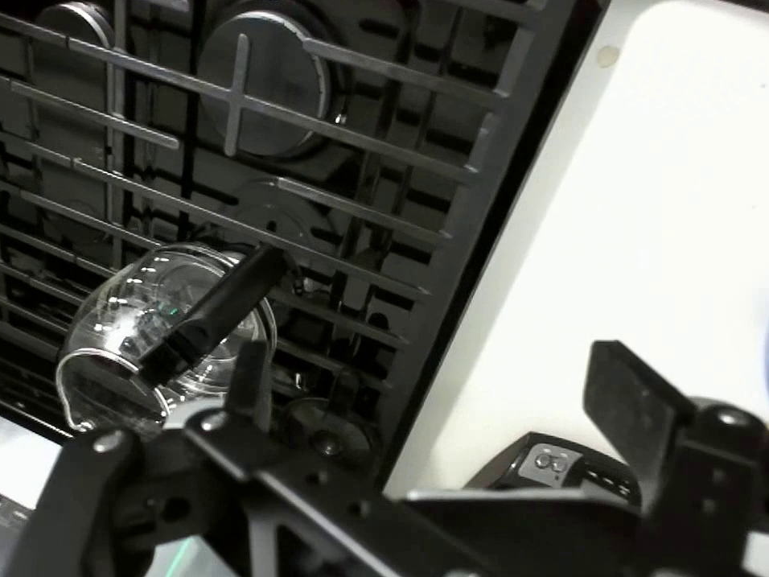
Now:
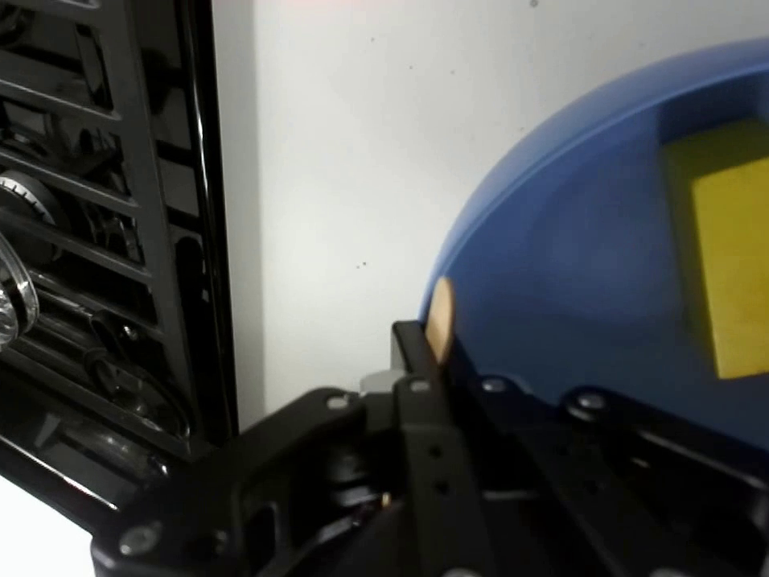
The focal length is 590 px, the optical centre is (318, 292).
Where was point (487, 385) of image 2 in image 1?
on the gripper
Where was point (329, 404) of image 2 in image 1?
on the gripper
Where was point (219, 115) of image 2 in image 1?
[496, 235]
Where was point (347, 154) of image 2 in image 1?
[593, 269]
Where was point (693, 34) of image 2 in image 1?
out of view
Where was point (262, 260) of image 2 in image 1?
[486, 333]
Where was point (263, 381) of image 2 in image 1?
[438, 427]
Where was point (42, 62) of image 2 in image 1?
[339, 182]
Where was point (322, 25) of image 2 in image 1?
[607, 194]
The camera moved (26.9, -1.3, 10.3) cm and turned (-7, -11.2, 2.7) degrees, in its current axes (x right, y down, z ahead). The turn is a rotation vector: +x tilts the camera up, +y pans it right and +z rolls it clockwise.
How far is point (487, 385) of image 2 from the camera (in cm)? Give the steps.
Same point in image 1: it moves with the camera, so can't triangulate
Estimated depth ~ 12.8 cm
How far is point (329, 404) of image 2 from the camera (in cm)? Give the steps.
Same point in image 1: it moves with the camera, so can't triangulate
Estimated depth ~ 11.9 cm
